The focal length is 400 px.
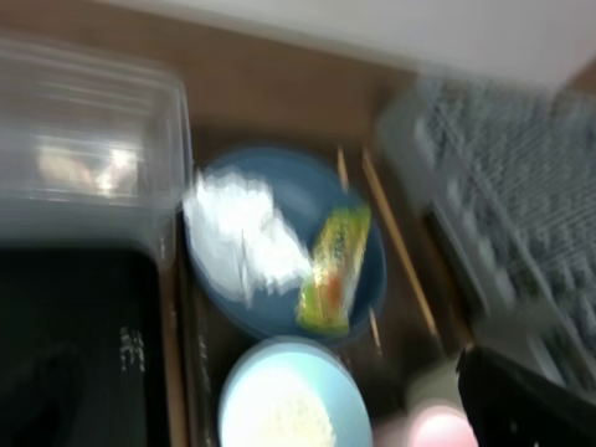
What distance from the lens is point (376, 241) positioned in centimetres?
41.9

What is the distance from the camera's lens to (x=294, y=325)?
373 millimetres

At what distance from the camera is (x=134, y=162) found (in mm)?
386

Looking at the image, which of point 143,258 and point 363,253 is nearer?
point 143,258

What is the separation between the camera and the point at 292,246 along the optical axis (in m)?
0.40

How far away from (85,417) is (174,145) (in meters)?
0.21

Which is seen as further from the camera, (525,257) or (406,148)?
(406,148)

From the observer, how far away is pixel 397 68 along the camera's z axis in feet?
2.40

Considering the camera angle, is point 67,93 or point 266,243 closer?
point 67,93

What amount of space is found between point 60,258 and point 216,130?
23.1 centimetres

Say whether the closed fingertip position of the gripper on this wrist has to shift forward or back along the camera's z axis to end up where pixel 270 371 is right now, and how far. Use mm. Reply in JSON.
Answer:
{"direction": "forward", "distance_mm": 226}

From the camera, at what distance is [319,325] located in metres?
0.37

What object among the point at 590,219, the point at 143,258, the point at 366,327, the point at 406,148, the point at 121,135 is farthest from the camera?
the point at 590,219

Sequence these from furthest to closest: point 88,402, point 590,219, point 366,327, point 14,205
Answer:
point 590,219, point 366,327, point 88,402, point 14,205

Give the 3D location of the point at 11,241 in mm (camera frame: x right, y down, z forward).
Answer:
(-205, 13, 273)

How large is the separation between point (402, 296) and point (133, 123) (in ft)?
1.09

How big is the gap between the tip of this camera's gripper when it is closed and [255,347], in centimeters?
27.0

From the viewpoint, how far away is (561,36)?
0.83m

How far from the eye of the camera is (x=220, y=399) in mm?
319

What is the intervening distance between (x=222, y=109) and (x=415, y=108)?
250 mm

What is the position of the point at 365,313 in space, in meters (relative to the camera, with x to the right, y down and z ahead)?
(0.061, 0.082, 0.370)

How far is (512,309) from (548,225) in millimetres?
230

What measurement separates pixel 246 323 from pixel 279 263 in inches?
2.95

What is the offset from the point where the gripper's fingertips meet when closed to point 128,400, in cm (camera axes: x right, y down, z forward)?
(-11.8, 9.7, 19.4)

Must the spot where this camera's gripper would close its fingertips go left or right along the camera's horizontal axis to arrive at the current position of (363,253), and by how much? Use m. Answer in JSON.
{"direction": "right", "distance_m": 0.072}

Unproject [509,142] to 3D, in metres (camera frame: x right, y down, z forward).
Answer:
(0.330, -0.127, 0.652)

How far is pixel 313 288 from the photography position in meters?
0.39
